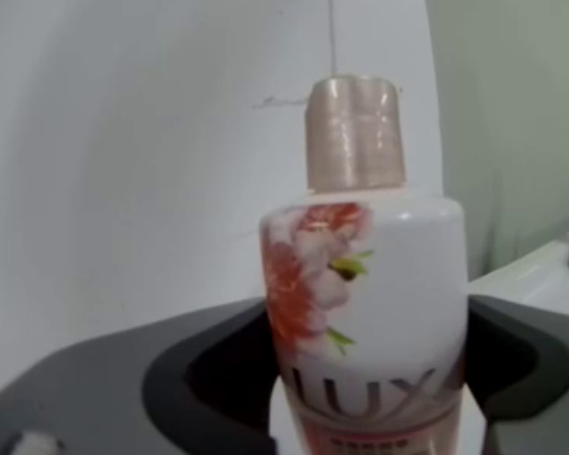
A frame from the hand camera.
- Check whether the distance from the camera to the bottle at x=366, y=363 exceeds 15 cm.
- no
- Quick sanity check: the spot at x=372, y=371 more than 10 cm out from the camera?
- no
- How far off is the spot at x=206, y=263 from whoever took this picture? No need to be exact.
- 18 cm
